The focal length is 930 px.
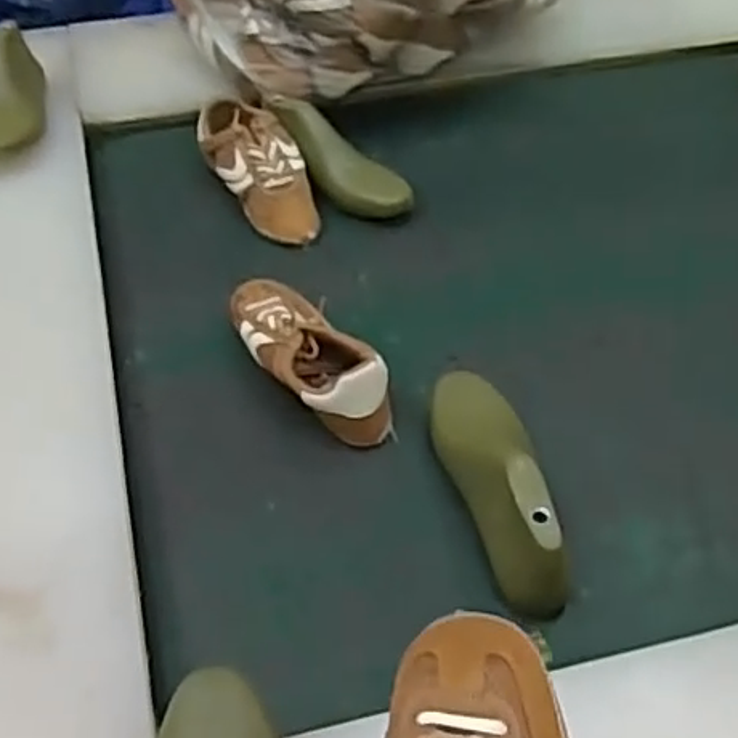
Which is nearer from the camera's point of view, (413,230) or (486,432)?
(486,432)

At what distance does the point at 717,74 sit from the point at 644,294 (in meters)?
0.548

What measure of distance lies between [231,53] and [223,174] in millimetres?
170

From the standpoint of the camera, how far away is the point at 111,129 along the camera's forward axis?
46.85 inches

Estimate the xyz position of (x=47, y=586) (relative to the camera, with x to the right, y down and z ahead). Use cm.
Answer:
(-22.5, 15.3, 64.3)

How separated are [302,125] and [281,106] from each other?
0.034 meters

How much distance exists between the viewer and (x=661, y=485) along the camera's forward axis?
0.779 meters

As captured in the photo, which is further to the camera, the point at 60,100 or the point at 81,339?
the point at 60,100

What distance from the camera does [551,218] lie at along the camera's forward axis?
1.043 metres

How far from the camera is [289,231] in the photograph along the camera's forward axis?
3.313ft

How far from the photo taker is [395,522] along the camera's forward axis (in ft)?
2.437

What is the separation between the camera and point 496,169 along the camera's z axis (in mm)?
1133

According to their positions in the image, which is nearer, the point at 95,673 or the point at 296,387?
the point at 95,673

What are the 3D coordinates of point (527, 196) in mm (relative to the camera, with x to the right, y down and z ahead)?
(180, -195, 1081)

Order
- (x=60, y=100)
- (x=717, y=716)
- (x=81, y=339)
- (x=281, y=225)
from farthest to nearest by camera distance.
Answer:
(x=60, y=100) > (x=281, y=225) > (x=81, y=339) > (x=717, y=716)

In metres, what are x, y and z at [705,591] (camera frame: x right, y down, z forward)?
(0.249, 0.166, 0.683)

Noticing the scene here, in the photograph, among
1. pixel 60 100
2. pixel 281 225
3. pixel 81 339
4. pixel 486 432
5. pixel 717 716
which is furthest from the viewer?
pixel 60 100

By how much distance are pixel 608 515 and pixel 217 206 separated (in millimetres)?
567

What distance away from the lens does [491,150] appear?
1.168 metres

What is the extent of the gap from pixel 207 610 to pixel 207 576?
3.1cm

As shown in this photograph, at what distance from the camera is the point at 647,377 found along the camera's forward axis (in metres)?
0.857

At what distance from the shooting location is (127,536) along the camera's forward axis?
0.684m

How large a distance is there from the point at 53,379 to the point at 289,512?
0.829 feet
